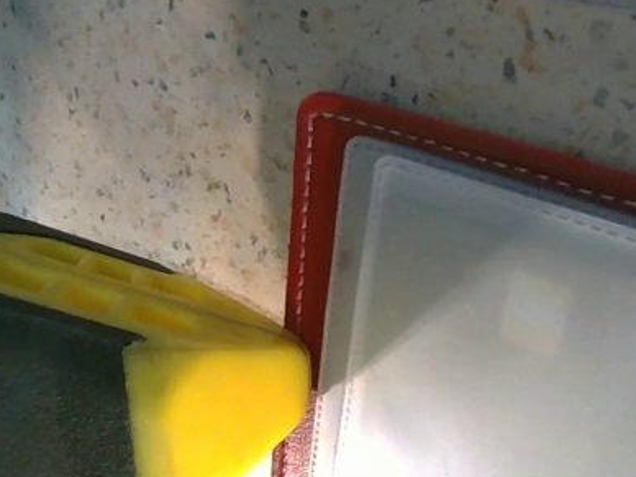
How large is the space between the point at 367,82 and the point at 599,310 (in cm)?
5.1

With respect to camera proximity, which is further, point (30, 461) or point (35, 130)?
point (35, 130)

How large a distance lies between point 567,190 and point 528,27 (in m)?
0.022

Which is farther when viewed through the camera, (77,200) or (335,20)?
(77,200)

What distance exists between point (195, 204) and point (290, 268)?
36mm

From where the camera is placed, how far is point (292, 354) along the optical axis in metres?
0.113

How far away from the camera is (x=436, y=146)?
95mm

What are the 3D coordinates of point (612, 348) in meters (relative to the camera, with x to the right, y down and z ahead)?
(0.037, 0.014, 0.079)

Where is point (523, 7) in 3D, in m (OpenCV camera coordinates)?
(0.027, -0.030, 0.086)

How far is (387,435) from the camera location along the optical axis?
0.110 metres

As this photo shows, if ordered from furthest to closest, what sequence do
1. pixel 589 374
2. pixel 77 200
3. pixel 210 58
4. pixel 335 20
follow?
1. pixel 77 200
2. pixel 210 58
3. pixel 335 20
4. pixel 589 374

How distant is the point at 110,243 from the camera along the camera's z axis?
174 millimetres

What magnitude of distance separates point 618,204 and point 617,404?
26 mm

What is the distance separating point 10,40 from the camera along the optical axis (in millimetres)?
178

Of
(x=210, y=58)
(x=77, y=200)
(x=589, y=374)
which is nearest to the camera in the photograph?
(x=589, y=374)

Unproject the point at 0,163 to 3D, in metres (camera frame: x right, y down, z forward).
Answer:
(-0.099, -0.023, 0.205)

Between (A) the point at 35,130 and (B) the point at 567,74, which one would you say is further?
(A) the point at 35,130

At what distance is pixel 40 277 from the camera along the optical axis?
104 mm

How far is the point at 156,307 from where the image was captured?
4.28 inches

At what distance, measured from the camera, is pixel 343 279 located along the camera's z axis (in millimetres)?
107

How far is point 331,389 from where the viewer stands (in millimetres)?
116

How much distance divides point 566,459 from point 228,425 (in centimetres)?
5.2
